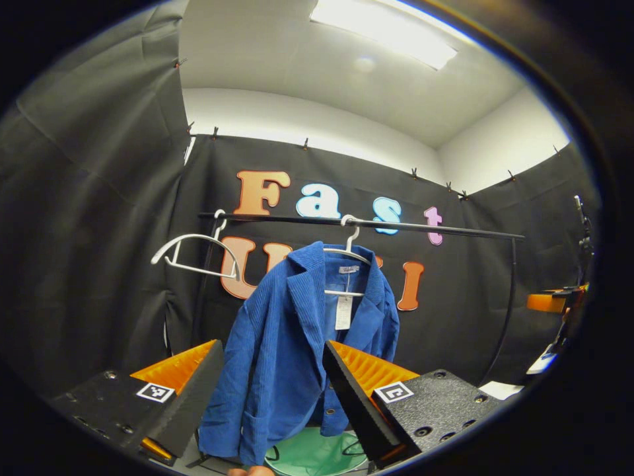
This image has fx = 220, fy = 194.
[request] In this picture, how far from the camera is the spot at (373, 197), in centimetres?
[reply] ~112.8 centimetres
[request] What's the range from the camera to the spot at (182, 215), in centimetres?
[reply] ~85.9 centimetres
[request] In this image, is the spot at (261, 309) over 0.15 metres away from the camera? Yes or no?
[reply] Yes
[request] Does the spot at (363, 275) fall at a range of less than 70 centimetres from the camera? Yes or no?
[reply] Yes
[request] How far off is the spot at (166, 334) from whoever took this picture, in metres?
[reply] ~0.697 metres
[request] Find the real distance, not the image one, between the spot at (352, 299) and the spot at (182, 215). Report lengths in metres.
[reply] ~0.878 metres
